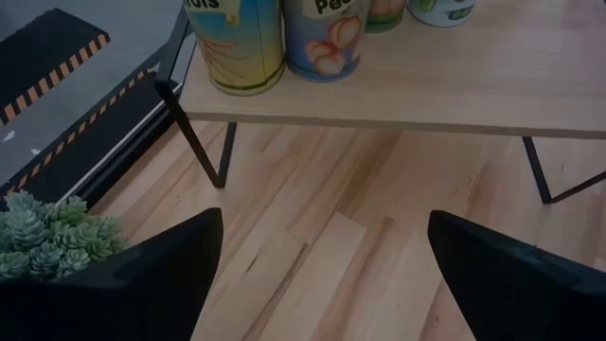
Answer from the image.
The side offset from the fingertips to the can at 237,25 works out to 5.4cm to the left.
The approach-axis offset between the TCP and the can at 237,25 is 12.1cm.
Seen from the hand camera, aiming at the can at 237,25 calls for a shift up.
